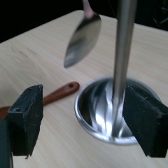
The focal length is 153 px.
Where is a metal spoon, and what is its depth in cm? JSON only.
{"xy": [82, 38], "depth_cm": 20.3}
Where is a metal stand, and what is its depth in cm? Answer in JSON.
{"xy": [123, 42], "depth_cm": 18.0}
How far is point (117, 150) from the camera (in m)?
0.213
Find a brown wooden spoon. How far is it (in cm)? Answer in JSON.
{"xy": [60, 92], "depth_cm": 28.9}
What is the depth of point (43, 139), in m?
0.239
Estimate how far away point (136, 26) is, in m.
0.467
